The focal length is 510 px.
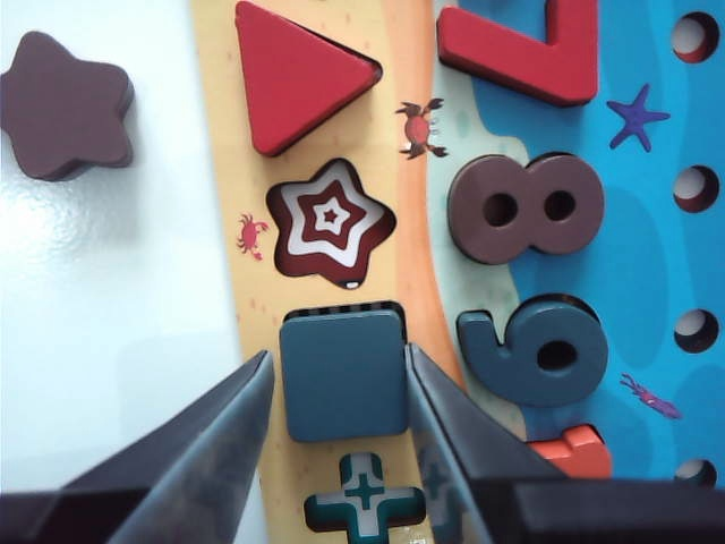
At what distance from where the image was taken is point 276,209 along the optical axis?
0.146 m

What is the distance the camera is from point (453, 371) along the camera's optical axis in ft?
0.490

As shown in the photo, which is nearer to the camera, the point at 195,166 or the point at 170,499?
the point at 170,499

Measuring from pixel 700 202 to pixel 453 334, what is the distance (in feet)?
0.248

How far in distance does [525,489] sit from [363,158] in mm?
110

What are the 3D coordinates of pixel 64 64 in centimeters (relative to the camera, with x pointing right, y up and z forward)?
(-7.3, 5.0, 12.4)

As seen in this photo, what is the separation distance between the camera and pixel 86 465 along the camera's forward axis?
155 millimetres

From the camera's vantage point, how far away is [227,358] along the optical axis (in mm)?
151

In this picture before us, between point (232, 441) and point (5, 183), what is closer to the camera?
point (232, 441)

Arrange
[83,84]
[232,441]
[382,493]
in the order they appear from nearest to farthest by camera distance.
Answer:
[232,441] < [83,84] < [382,493]

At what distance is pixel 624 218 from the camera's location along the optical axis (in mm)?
140

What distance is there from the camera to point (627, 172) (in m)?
0.137

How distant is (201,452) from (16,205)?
0.112m

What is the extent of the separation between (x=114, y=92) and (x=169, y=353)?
0.235 feet

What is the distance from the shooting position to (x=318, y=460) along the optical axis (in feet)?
0.507

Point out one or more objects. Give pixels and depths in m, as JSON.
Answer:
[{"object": "cube", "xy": [344, 375], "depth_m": 0.138}]

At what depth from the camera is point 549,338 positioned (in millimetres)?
139

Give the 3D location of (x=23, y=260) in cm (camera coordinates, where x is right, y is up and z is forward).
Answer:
(-9.7, 0.3, 14.6)
